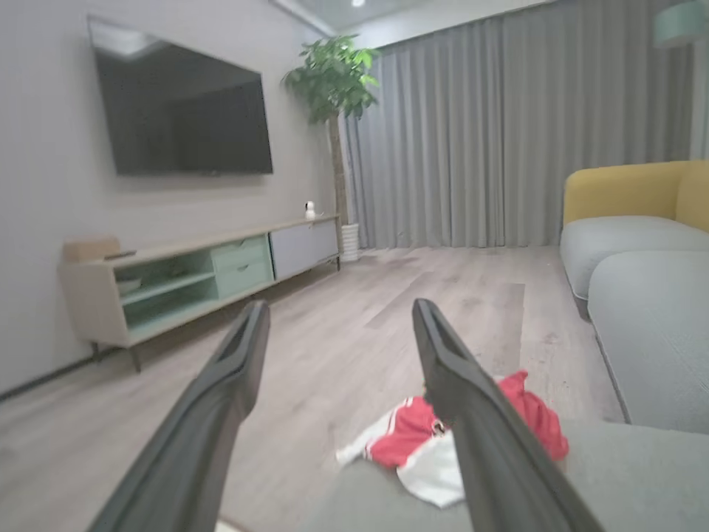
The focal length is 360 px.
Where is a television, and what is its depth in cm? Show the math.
Location: (182, 98)
Edges: (180, 46), (180, 172)
Size in pixels = 172 - 46 = 126 px
Actual size ≈ 70.9 cm
Depth = focal length * actual size / size in pixels = 360 * 70.9 / 126 = 202.6 cm
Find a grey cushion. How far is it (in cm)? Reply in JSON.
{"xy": [596, 237], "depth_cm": 173.0}
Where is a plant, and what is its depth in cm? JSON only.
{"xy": [330, 82], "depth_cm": 308.4}
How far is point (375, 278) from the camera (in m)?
2.884
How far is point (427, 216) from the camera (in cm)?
389.6
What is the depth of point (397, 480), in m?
0.408
